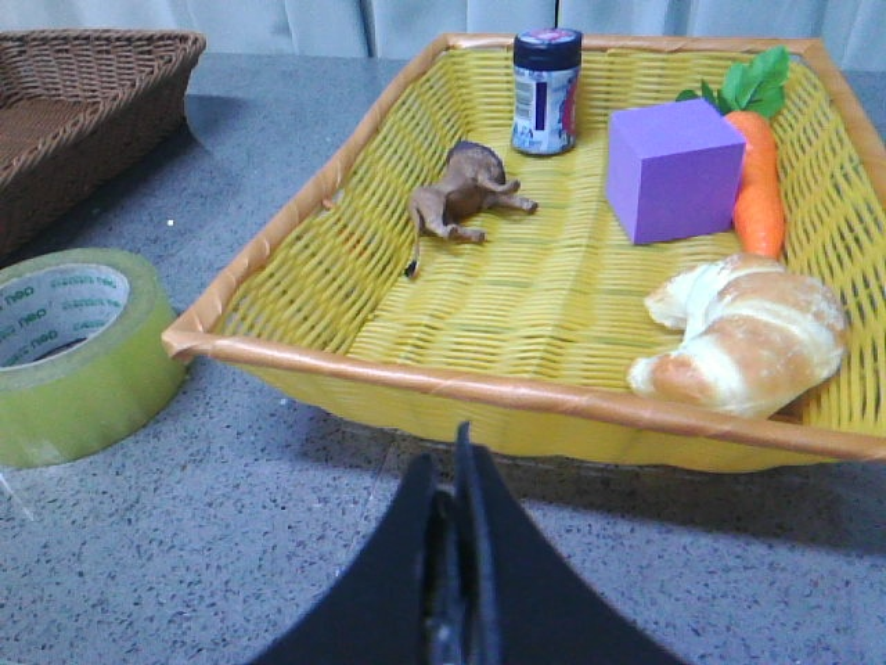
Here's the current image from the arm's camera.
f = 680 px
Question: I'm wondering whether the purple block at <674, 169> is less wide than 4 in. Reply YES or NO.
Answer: YES.

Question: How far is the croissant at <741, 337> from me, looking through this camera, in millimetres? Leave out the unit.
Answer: 271

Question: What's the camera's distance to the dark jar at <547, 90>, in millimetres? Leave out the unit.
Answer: 470

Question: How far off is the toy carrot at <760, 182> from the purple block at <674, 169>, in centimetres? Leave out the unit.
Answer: 6.2

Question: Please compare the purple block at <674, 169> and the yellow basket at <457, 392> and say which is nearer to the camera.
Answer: yellow basket

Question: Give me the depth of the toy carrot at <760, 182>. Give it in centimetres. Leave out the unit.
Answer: 40.4

